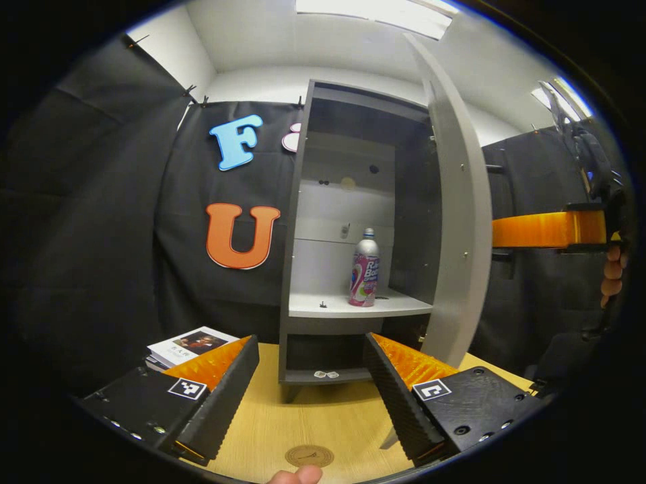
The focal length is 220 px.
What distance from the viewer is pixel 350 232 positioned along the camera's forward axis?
0.670 meters

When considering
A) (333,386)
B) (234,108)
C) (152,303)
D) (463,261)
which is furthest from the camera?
(234,108)

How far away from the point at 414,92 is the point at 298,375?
184.6cm

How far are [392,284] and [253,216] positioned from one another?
0.588m

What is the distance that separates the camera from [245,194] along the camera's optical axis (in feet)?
2.736

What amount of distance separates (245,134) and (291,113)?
11.47 inches

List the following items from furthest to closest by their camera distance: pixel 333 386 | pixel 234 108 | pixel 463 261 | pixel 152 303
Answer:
pixel 234 108 → pixel 152 303 → pixel 333 386 → pixel 463 261

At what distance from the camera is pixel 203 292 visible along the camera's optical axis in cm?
73.9

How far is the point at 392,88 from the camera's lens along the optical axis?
1.055 metres

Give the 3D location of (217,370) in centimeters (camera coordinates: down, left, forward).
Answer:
(8.2, 5.9, 8.9)

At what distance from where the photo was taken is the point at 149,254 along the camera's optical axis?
0.647 meters

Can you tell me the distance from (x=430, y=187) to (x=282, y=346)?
0.551 m

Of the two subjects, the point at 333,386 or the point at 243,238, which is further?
the point at 243,238

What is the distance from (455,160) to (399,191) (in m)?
0.283

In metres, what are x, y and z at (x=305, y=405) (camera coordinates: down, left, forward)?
(0.477, 0.040, 0.398)

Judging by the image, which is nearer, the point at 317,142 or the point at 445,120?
the point at 445,120

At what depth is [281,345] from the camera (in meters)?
0.369

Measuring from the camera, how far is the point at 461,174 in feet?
1.242

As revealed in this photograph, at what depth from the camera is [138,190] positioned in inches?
23.07

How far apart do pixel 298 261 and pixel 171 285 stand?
57.6 centimetres

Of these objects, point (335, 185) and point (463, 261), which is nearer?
point (463, 261)

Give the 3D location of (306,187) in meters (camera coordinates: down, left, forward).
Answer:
(-0.197, 0.051, 0.658)

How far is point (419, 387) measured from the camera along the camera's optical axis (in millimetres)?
68
